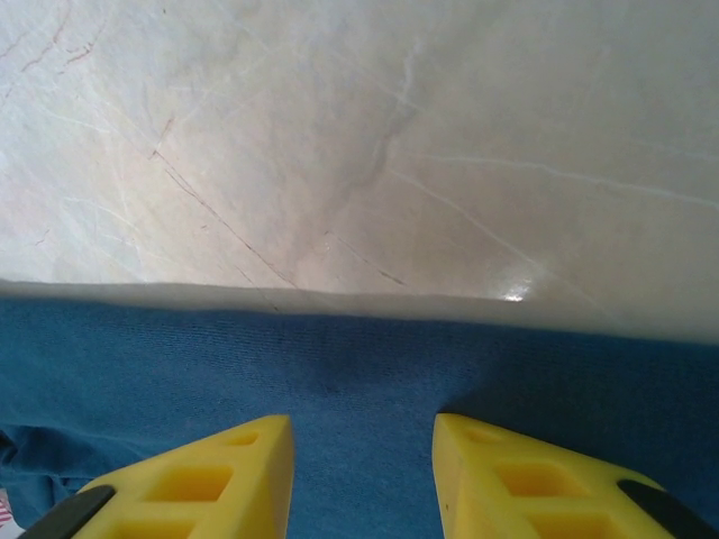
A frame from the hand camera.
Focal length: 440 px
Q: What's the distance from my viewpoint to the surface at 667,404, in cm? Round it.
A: 7 cm
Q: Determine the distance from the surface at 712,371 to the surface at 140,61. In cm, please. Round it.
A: 11 cm
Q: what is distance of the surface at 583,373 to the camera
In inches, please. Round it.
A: 3 in
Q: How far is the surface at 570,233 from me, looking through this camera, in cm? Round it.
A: 6 cm
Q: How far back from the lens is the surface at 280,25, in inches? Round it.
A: 3 in
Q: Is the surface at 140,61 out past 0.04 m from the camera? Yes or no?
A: yes
